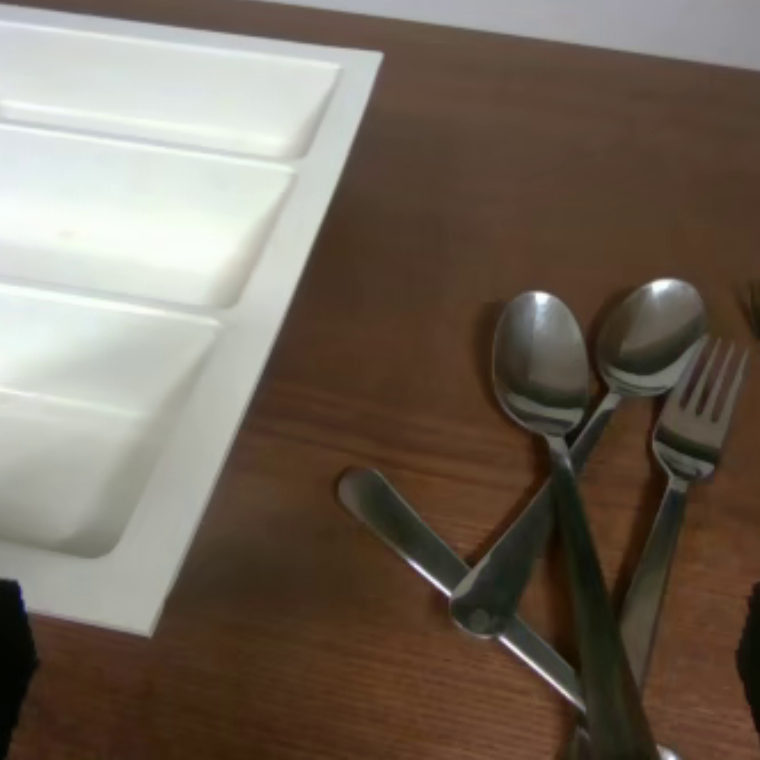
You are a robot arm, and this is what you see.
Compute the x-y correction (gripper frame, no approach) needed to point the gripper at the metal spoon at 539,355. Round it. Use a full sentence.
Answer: The sideways and vertical offset from the gripper's axis to the metal spoon at 539,355 is 6cm to the right and 6cm down.
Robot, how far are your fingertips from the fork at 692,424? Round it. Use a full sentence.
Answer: The gap between the jaw tips and the fork at 692,424 is about 24cm.
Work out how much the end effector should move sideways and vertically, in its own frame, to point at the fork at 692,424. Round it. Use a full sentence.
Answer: The sideways and vertical offset from the gripper's axis to the fork at 692,424 is 13cm to the right and 8cm down.
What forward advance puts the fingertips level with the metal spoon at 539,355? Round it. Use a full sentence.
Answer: In the pointing direction, the distance still to close between the jaws and the metal spoon at 539,355 is 20cm.
